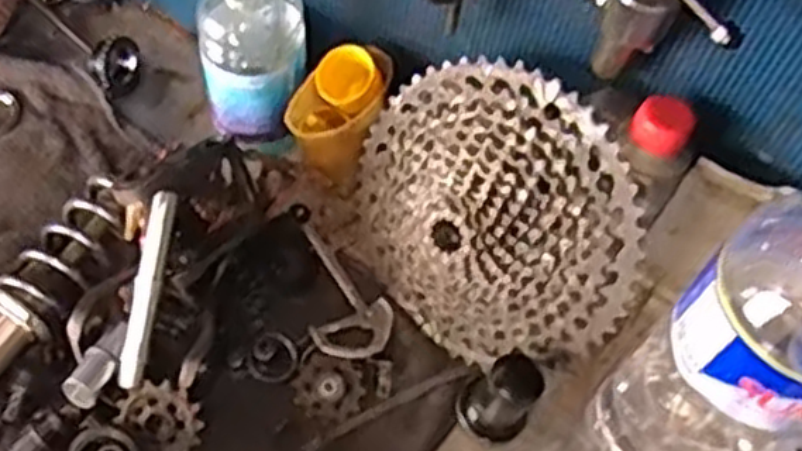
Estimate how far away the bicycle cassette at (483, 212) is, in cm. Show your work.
Opposite edges: (483, 57), (483, 367)
Real span ≈ 19.2 cm
Span in pixels = 367 - 57 = 310 px
Focal length ≈ 950 px
Depth = focal length × real span / span in pixels = 950 × 19.2 / 310 = 58.8 cm
